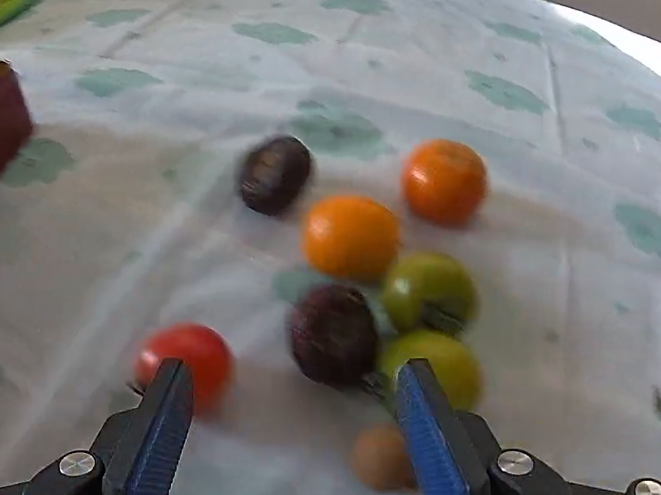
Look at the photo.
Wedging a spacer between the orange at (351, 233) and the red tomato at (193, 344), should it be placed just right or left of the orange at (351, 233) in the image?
left
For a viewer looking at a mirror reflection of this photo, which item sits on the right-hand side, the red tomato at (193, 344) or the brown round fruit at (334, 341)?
the red tomato
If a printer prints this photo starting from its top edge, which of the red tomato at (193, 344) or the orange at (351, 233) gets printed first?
the orange
